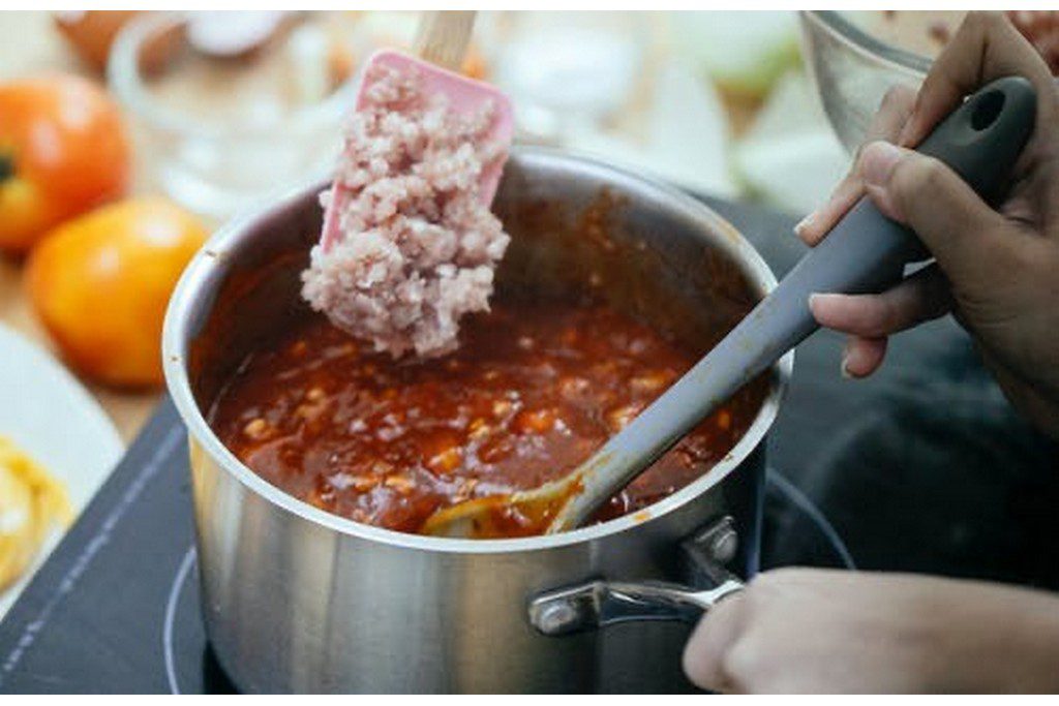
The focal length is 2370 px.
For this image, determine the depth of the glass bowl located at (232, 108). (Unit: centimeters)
102.6 cm from the camera.
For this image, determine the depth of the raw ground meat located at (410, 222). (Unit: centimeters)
70.3 cm from the camera.
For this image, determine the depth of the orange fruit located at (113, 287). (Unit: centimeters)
85.8 cm from the camera.
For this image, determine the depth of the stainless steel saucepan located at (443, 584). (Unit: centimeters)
62.5 cm from the camera.
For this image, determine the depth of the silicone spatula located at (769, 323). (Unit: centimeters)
65.9 cm from the camera.
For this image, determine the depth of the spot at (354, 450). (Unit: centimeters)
72.4 cm from the camera.
